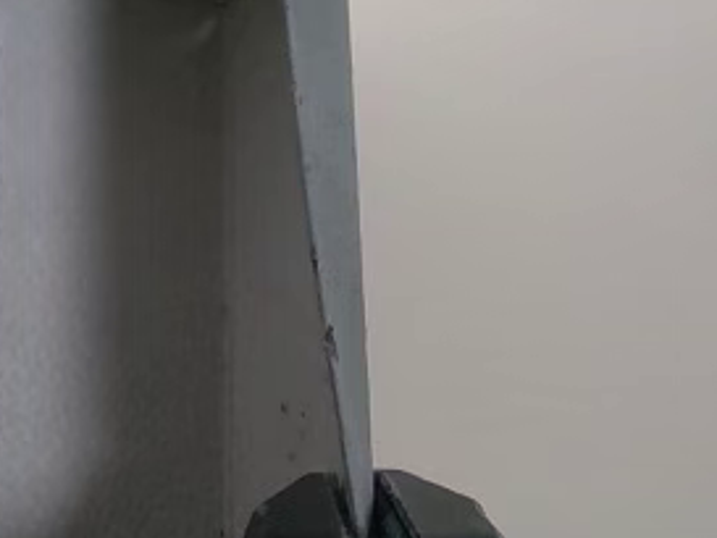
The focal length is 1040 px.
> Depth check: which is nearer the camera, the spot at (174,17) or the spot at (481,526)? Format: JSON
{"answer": "spot at (481,526)"}
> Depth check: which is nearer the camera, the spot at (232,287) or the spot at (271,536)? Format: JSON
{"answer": "spot at (271,536)"}
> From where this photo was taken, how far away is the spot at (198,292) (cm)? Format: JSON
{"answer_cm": 11.6}
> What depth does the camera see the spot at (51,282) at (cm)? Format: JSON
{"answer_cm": 11.1}
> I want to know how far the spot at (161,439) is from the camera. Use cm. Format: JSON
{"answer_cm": 10.5}
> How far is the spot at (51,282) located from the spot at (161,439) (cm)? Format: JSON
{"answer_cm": 2.2}
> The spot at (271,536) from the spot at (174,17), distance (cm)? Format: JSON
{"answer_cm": 7.8}
